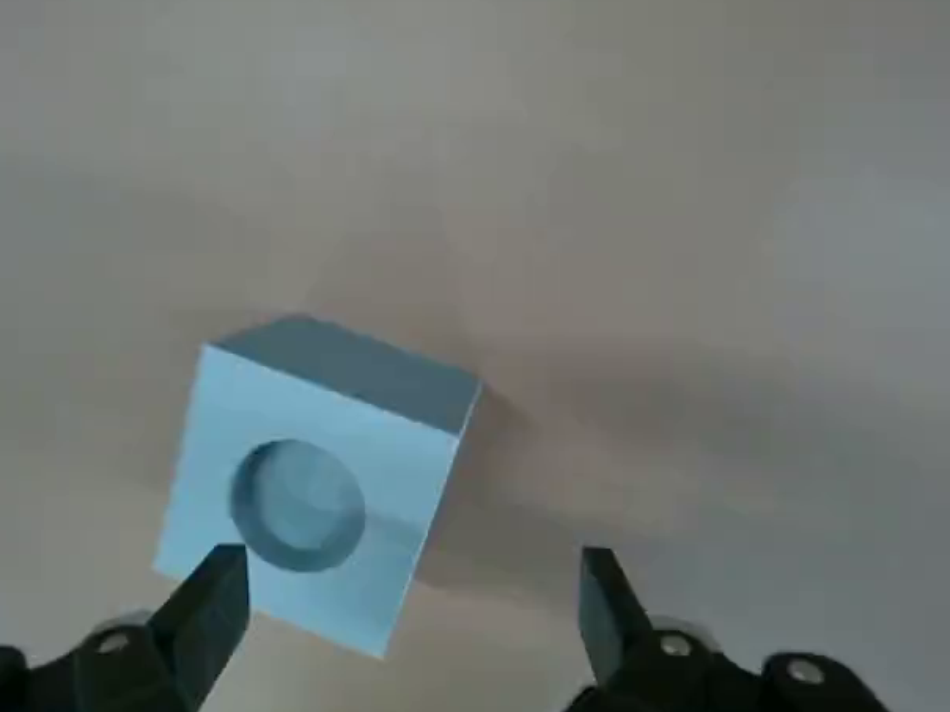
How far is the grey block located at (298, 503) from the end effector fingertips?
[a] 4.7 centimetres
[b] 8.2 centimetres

[b] 8.2 centimetres

